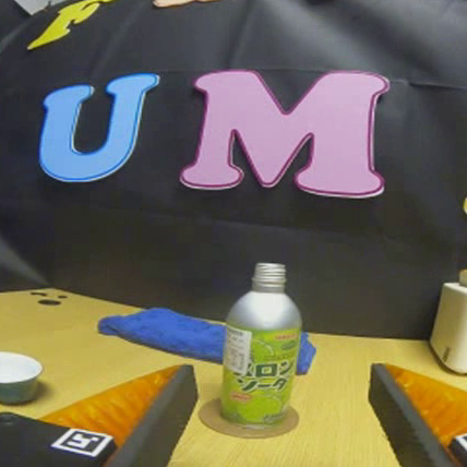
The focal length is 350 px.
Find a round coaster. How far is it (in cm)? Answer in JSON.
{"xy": [211, 412], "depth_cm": 31.0}
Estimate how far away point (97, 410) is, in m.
0.094
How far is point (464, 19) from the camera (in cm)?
51.6
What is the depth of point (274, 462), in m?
0.237
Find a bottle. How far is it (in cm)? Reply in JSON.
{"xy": [264, 318], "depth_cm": 27.6}
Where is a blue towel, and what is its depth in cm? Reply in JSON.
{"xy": [157, 328], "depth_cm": 51.9}
